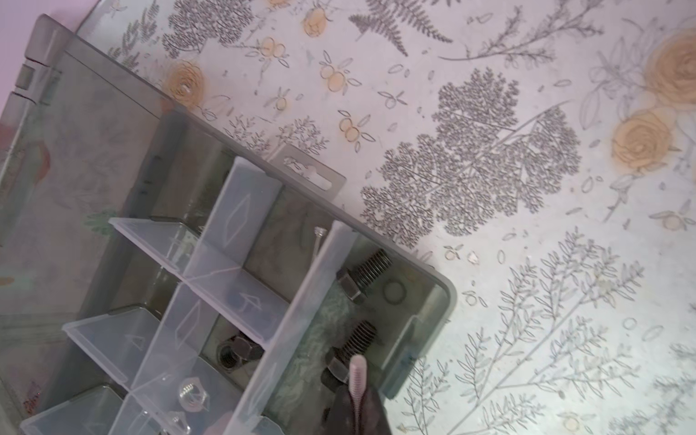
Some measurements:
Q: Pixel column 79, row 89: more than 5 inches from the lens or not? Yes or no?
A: yes
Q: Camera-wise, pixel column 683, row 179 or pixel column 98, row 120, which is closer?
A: pixel column 683, row 179
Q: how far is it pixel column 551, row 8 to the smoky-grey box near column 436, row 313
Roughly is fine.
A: 7 inches
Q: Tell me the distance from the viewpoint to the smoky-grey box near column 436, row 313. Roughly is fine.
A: 7 inches
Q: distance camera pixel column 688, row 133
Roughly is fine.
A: 6 inches
